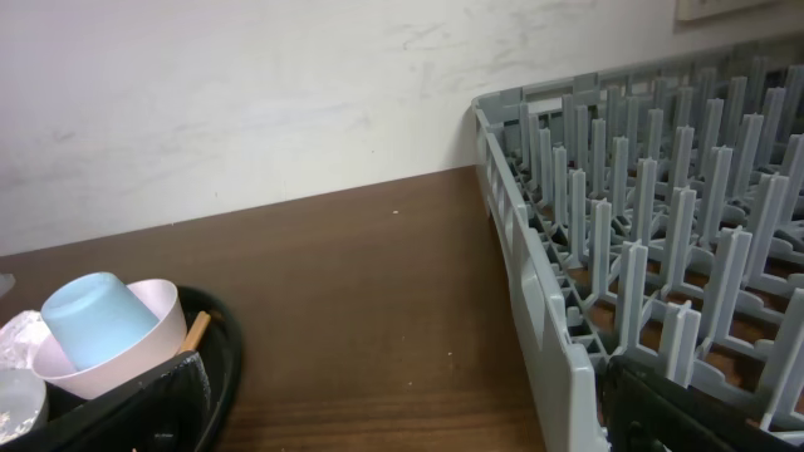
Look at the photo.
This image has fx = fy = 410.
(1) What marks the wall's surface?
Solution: The wall has faint grey smudges and scuffs on it.
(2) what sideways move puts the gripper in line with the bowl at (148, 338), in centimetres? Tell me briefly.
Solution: Looks like 20.8 cm left.
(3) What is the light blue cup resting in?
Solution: The light blue cup is resting in a pale pink container.
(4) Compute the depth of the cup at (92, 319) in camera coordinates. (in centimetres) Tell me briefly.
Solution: 32.3 cm or so.
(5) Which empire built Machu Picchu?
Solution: The Inca Empire built Machu Picchu.
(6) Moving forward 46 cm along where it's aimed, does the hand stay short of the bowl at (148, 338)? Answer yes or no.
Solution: no
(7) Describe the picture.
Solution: A grey plastic dish rack stands on a brown wooden surface against a whitish wall, with a light blue cup, a pale pink container and other items in a black dish at the left.
